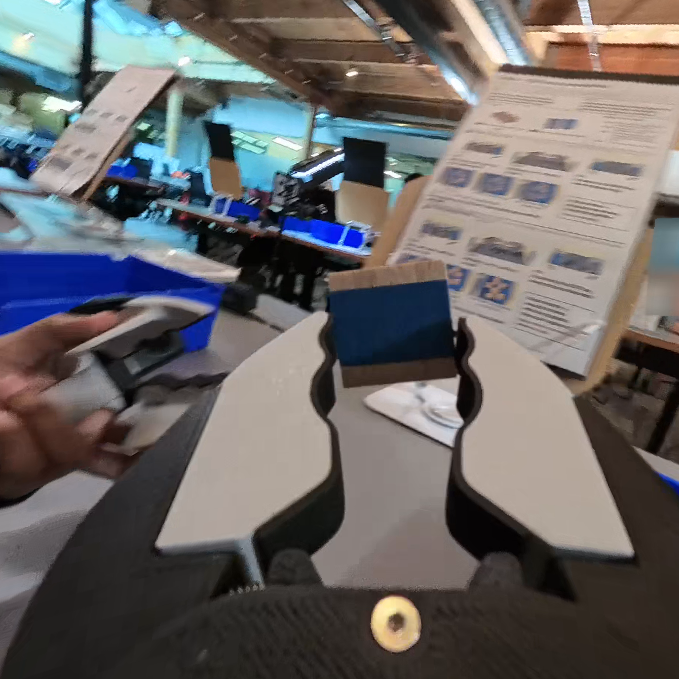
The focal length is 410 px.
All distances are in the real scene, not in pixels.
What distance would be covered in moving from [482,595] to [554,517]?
0.069 ft

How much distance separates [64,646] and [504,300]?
482 millimetres

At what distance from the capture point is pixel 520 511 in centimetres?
6.5

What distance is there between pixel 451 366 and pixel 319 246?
7.350ft

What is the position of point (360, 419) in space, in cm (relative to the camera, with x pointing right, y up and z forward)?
(3.4, -10.8, 54.7)

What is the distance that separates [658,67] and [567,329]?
18.718 ft

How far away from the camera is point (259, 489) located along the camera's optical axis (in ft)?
0.242

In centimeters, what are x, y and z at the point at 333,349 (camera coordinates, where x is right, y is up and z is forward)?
(0.0, -0.3, 12.7)

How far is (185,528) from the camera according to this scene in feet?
0.226

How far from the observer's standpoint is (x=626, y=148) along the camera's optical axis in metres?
0.473

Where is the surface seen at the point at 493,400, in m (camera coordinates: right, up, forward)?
(0.036, -0.014, 0.089)

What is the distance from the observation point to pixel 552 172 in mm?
499

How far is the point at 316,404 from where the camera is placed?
0.094m

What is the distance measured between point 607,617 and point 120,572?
6.8 cm

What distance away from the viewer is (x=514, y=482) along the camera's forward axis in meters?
0.069

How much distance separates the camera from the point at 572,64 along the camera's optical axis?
4556 millimetres

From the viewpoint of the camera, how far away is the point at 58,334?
0.894 feet

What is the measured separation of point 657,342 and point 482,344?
5.665ft
